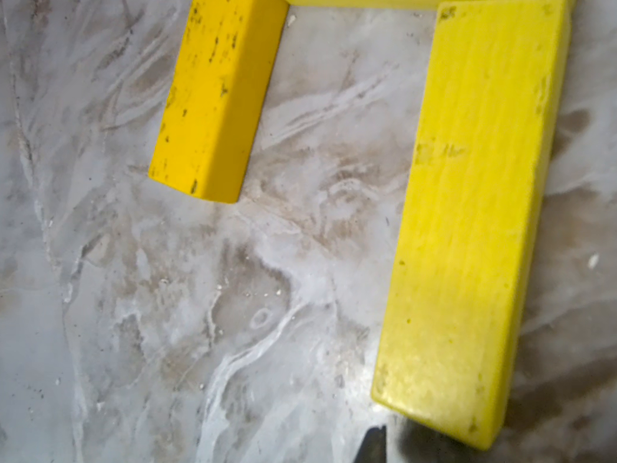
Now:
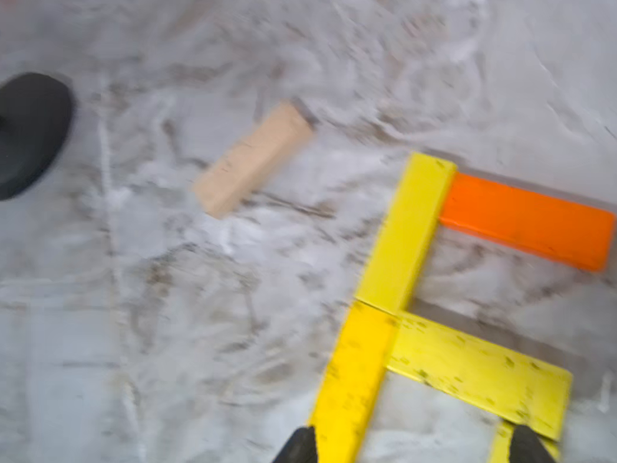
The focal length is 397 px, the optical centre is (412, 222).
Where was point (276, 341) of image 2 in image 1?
[152, 32]
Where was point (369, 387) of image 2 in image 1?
[243, 21]
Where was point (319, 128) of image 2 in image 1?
out of view
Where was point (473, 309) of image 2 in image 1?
out of view
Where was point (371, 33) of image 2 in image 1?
out of view
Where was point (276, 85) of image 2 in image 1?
out of view
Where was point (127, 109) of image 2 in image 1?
out of view
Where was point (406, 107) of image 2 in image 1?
out of view
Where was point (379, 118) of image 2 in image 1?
out of view
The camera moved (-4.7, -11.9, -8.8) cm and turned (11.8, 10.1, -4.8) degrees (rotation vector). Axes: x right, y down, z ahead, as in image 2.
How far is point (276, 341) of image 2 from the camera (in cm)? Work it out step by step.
Match in image 1: (152, 32)
Lens distortion: small, but non-square pixels can throw off triangulation
Depth ~ 24.5 cm
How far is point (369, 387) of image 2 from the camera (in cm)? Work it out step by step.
Match in image 1: (243, 21)
Lens distortion: small, but non-square pixels can throw off triangulation
Depth ~ 20.9 cm
